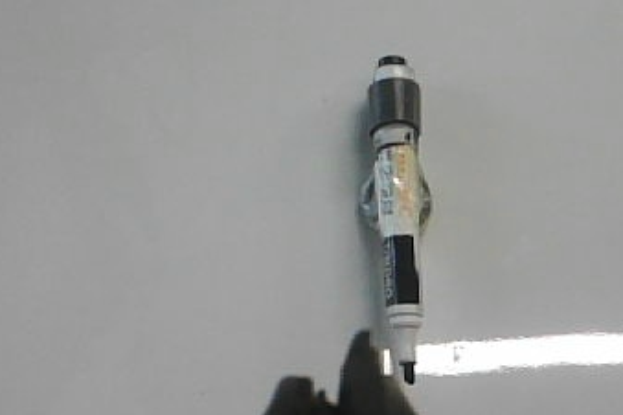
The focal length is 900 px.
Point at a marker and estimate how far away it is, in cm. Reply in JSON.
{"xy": [396, 197], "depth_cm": 35.3}
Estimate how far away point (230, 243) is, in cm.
37.7
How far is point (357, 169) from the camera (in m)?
0.38
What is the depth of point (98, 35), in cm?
39.1
